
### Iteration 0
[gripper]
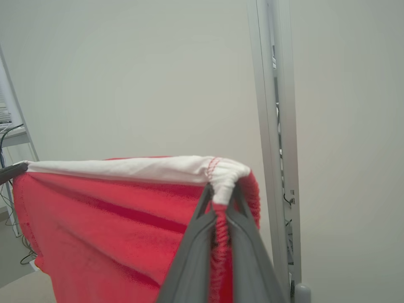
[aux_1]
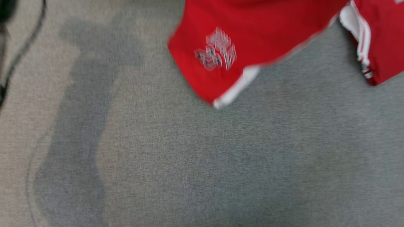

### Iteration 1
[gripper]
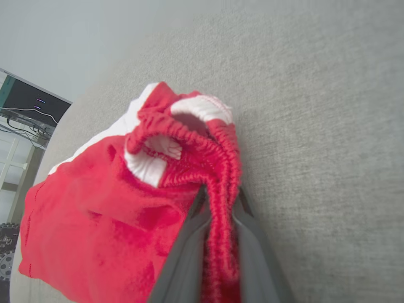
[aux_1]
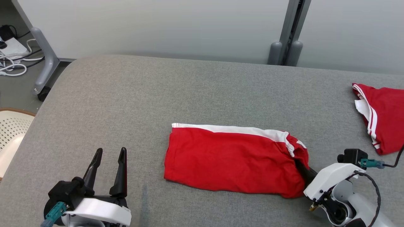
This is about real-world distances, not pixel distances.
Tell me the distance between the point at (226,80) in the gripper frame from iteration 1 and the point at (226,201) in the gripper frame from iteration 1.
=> 9.2 cm
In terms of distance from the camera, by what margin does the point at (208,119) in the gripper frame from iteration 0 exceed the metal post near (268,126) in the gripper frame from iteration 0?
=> 7.4 cm
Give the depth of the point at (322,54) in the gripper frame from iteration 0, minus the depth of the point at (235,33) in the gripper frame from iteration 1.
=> 20.8 cm
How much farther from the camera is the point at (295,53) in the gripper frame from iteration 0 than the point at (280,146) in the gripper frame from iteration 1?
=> 29.3 cm
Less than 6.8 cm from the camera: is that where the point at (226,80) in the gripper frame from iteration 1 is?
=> no
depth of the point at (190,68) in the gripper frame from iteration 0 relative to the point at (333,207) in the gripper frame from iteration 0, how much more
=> 11.6 cm
